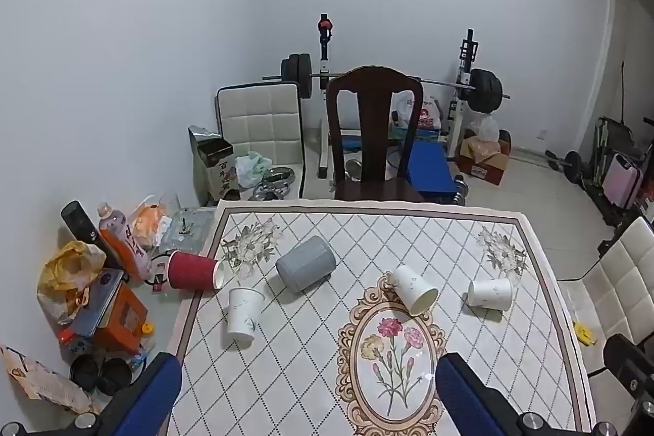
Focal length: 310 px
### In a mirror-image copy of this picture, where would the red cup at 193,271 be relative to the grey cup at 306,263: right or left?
Right

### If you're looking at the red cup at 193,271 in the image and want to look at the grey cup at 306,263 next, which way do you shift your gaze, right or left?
Right

